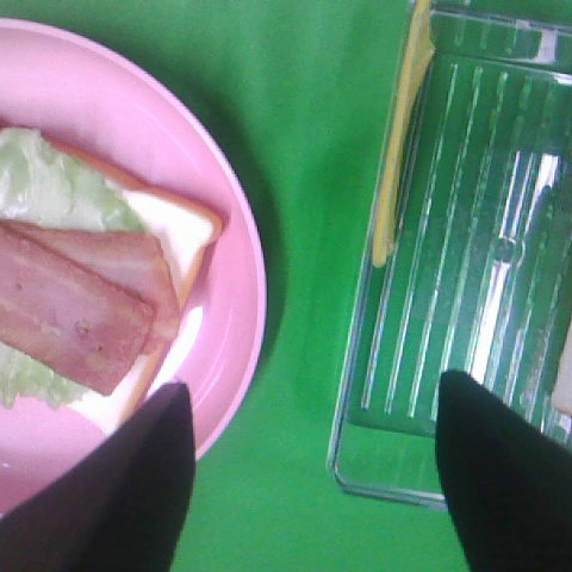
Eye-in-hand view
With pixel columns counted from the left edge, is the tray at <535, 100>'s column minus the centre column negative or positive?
positive
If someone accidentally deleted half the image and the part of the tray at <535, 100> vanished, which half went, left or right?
right
